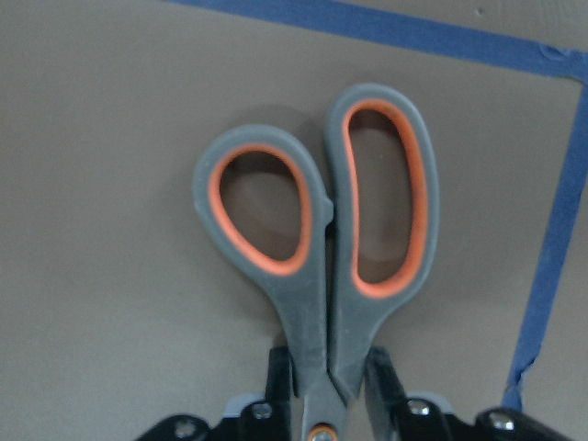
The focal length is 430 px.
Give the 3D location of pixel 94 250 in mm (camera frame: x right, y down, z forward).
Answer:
(-68, 10, 144)

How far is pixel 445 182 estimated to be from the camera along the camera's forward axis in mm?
148

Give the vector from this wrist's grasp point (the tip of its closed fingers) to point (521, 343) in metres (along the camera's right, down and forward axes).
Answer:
(0.073, -0.012, 0.000)

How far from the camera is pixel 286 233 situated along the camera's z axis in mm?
145

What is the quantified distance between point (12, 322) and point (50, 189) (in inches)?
1.94

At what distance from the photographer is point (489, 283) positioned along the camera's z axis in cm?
15.5

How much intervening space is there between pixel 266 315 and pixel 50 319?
0.246ft

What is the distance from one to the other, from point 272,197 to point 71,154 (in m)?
0.07

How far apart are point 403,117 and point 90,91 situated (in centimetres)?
10.1

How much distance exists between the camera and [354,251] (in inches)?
5.60

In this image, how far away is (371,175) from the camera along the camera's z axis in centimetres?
14.3

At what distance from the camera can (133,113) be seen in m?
0.14

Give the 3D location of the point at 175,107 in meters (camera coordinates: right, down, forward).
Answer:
(-0.039, -0.037, 0.138)

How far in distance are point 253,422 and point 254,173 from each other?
74 millimetres

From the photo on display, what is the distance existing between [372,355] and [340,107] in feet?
0.28

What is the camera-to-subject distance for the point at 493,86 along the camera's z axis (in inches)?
5.65

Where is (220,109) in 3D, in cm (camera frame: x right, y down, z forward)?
(-2.4, -3.7, 13.9)

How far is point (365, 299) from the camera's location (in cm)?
14.4

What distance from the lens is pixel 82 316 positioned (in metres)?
0.15

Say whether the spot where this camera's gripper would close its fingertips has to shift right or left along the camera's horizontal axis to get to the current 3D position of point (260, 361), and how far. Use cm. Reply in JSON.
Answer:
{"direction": "left", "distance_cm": 2.5}

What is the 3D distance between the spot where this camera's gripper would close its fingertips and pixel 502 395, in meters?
0.07
